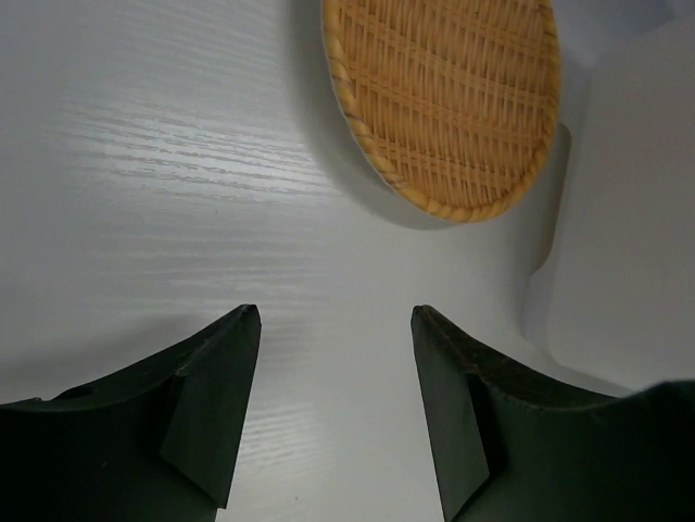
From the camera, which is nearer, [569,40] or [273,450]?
[273,450]

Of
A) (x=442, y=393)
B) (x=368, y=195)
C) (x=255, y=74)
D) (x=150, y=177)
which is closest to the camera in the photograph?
(x=442, y=393)

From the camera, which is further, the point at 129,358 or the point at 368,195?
the point at 368,195

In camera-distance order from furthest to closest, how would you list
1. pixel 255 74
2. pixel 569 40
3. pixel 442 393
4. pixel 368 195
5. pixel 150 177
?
1. pixel 569 40
2. pixel 368 195
3. pixel 255 74
4. pixel 150 177
5. pixel 442 393

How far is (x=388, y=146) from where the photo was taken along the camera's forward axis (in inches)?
7.68

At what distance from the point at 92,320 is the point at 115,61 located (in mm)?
90

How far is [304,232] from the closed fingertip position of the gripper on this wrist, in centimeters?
5.6

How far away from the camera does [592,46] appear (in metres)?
0.324

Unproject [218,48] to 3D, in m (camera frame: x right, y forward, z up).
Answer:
(-0.052, 0.166, 0.086)

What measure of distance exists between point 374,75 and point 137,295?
0.448 ft

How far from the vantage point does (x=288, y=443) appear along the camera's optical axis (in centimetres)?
19.6

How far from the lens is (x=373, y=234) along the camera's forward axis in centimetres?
21.6

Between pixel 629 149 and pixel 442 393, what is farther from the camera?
pixel 629 149

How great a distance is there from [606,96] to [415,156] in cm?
16.2

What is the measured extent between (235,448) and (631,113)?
0.937ft

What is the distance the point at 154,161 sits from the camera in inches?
6.13

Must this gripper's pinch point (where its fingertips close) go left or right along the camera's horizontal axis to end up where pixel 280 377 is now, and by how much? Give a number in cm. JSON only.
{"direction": "left", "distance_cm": 2.6}

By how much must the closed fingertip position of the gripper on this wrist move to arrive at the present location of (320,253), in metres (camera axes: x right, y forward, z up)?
(-0.008, 0.050, 0.022)

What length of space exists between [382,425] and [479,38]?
0.221m

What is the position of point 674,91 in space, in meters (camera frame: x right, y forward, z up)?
(0.182, 0.237, 0.098)

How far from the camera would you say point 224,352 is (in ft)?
0.360

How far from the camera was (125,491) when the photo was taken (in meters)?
0.066

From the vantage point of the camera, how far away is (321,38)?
19.2 centimetres

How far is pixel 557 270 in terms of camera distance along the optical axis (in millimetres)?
282

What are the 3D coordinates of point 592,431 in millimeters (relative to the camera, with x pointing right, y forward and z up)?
(26, 45, -17)

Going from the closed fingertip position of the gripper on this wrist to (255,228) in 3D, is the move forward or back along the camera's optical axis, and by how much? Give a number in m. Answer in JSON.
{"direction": "forward", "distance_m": 0.031}

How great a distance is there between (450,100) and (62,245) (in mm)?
192
